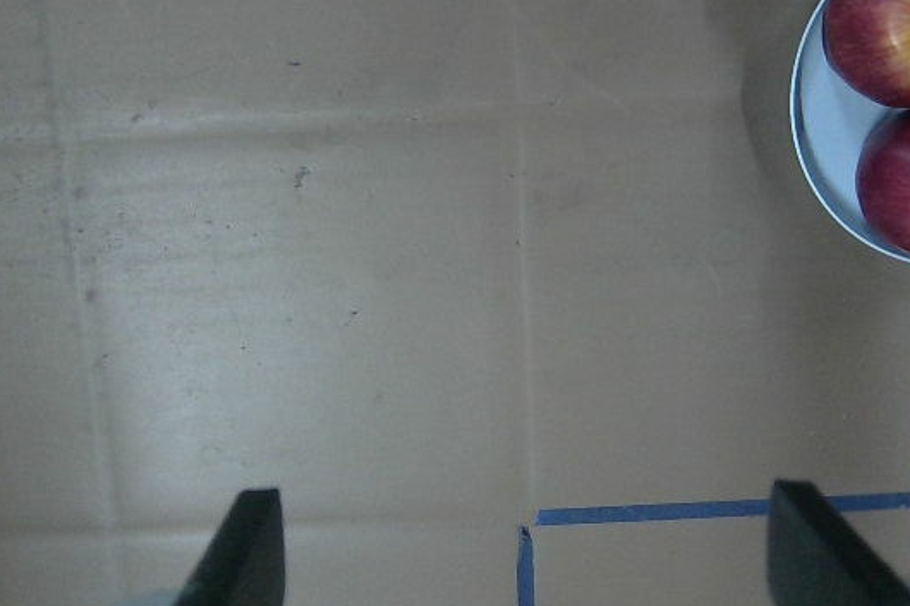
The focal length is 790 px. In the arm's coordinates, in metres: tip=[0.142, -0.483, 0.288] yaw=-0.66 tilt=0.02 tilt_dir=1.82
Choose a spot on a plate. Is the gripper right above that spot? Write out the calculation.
Plate: pixel (833, 117)
Going straight down, the gripper lands at: (494, 279)
Error right in the image ≈ 0.183 m
Error up in the image ≈ 0.087 m
Image right, in the arm's axes = (cos(yaw), sin(yaw)) = (cos(-0.66), sin(-0.66)) = (0.790, -0.613)
Image up, in the arm's axes = (-sin(yaw), cos(yaw)) = (0.613, 0.790)
Move = error right × image right + error up × image up = 0.183 × (0.790, -0.613) + 0.087 × (0.613, 0.790) = (0.198, -0.043) m
New position = tip + move = (0.142, -0.483) + (0.198, -0.043) = (0.340, -0.526) m
Distance to move = √(0.198² + (-0.043)²) = 0.203 m
Lined up (within 0.02 m)? 0.203 ≥ 0.02, so no
